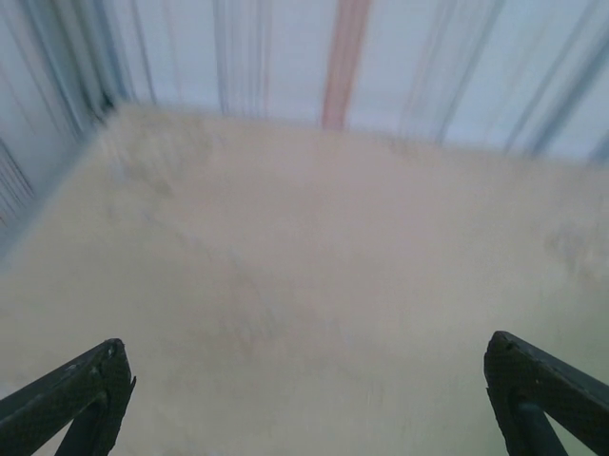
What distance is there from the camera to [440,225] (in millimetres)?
346

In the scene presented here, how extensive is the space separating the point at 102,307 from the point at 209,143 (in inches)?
7.91

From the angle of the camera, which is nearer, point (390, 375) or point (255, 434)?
point (255, 434)

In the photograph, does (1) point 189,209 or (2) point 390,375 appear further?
(1) point 189,209

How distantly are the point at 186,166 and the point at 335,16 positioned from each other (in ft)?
0.715

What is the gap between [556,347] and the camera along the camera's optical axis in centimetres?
27.3

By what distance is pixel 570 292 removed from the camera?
30.8 cm

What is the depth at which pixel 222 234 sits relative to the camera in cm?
31.3

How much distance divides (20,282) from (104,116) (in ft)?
0.794

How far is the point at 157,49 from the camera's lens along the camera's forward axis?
423 mm

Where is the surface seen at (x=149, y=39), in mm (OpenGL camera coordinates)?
(-170, 210, -415)

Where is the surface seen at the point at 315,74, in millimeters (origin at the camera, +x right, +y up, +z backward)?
(17, 175, -428)

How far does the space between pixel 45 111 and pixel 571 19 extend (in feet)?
1.796

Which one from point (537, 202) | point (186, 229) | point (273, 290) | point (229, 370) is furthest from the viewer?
point (537, 202)

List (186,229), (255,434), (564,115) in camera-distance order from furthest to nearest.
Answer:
(564,115)
(186,229)
(255,434)

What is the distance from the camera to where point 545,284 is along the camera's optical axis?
31.1 cm

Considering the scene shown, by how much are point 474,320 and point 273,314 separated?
0.153 meters

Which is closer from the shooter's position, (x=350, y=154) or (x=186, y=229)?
(x=186, y=229)

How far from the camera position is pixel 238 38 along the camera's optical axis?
1.333 ft

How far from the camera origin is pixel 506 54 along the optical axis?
0.394 m

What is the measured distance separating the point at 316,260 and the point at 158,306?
12.5 centimetres

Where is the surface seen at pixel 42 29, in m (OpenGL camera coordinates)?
(-0.260, 0.197, -0.370)

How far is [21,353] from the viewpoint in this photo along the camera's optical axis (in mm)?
232
